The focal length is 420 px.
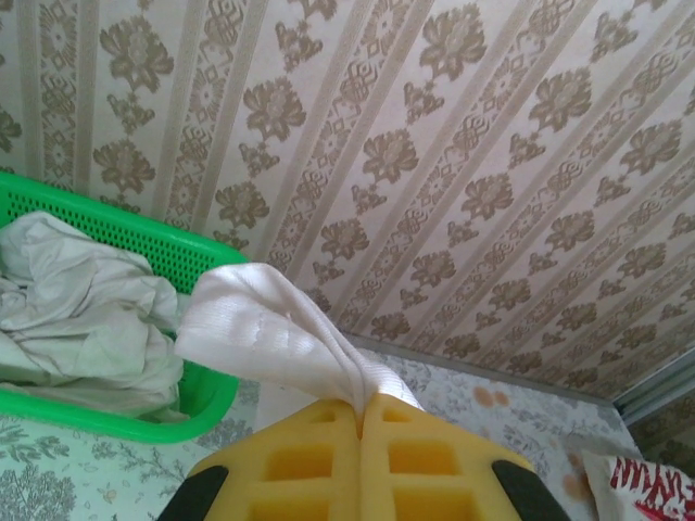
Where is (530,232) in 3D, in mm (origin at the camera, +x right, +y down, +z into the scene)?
(246, -39, 579)

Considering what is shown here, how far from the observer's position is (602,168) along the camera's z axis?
0.516 metres

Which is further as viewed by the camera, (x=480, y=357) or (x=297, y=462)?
(x=480, y=357)

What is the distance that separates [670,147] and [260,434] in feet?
1.980

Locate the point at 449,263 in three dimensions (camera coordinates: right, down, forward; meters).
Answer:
(0.141, 0.003, 0.610)

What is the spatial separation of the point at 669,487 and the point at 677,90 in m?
0.543

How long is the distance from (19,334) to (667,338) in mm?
956

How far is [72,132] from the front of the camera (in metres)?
0.466

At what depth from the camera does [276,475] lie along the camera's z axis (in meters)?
0.071

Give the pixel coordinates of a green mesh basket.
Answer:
(163, 244)

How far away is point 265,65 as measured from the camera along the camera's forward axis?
1.398 feet

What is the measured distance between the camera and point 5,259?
480mm

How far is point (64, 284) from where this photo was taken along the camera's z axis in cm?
46.4

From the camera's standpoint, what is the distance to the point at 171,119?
0.460 m

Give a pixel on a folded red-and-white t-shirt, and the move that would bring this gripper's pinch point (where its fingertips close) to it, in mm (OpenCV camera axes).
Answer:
(643, 484), offset (418, 287, 508)

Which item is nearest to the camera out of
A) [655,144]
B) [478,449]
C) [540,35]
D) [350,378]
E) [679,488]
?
[478,449]

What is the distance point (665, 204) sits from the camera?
55.3cm

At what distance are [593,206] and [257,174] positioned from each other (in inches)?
17.11

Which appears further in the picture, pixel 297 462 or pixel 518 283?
pixel 518 283
